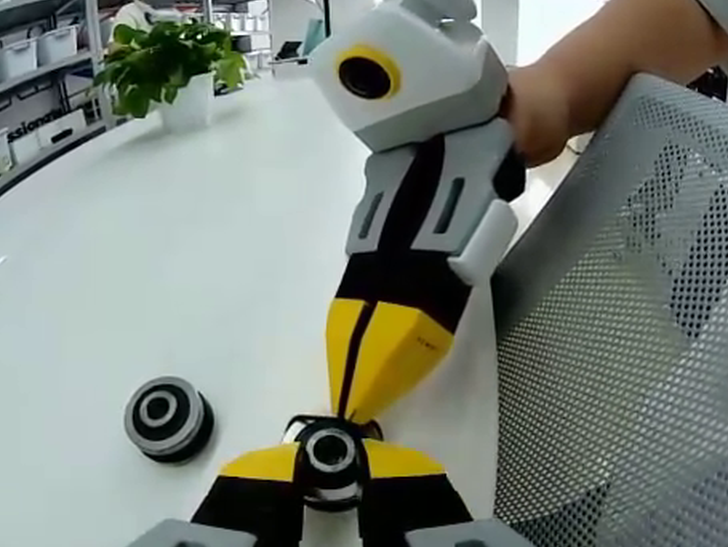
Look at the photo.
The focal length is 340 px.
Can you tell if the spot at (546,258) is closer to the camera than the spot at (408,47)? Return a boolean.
False

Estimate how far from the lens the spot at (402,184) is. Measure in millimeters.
154 millimetres.

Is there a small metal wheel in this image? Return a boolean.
True

